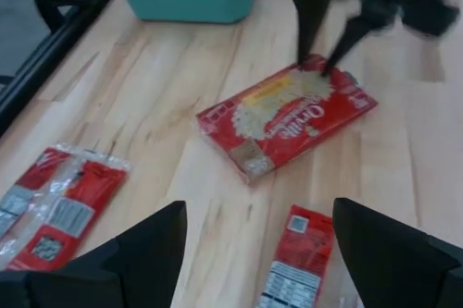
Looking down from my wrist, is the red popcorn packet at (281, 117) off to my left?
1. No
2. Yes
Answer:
1
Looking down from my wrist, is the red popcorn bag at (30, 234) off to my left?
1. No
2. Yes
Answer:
2
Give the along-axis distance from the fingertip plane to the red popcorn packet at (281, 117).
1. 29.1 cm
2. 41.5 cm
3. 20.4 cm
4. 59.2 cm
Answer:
3
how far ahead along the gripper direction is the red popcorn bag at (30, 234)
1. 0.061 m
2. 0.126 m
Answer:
2
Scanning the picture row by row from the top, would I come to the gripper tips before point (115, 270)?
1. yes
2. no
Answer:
1
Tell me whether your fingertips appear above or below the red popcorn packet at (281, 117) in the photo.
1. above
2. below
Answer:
2
